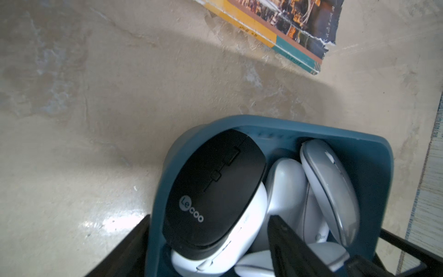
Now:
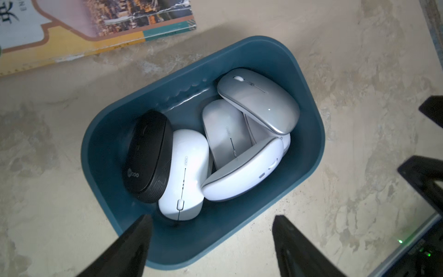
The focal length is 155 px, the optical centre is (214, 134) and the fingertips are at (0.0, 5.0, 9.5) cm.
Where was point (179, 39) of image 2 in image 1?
[293, 70]
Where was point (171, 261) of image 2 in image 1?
out of view
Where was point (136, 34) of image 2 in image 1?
[270, 33]
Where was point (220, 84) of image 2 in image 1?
[309, 148]
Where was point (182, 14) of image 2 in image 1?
[315, 52]
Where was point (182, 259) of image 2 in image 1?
out of view
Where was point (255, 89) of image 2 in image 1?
[341, 181]
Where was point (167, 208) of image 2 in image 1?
[183, 260]
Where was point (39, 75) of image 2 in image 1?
out of view
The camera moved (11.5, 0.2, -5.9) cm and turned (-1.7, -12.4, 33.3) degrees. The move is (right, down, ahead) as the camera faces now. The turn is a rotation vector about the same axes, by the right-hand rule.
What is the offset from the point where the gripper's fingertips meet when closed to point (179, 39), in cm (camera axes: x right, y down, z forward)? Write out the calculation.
In image 1: (293, 70)
Lens distortion: small
Corrected for the turn = (293, 70) rotated by (1.7, 12.4, -33.3) degrees = (281, 9)
Disparity in x = 281 - 179 = 102 px
Pixels from centre = 281 - 214 = 67 px
Depth = (focal length * move right - pixels from centre * move ahead) / disparity = (155 * 11.5 - 67 * (-5.9)) / 102 = (1782.5 - (-395.3)) / 102 = 2177.8 / 102 = 21.4 cm
Right of the camera ≈ -4.8 cm
Down from the camera ≈ -12.2 cm
From the fingertips = (right, down, depth) - fingertips = (-4.8, -12.2, 21.4) - (0.0, 5.0, 9.5) = (-4.8, -17.2, 11.9) cm
Is that point where the fingertips would close? no
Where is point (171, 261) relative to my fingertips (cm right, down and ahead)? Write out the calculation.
In image 1: out of view, so can't triangulate
Estimated depth ≈ 14.9 cm
Right of the camera ≈ -4.1 cm
Down from the camera ≈ 11.5 cm
From the fingertips = (right, down, depth) - fingertips = (-4.1, 11.5, 14.9) - (0.0, 5.0, 9.5) = (-4.1, 6.5, 5.4) cm
Is that point where the fingertips would close? no
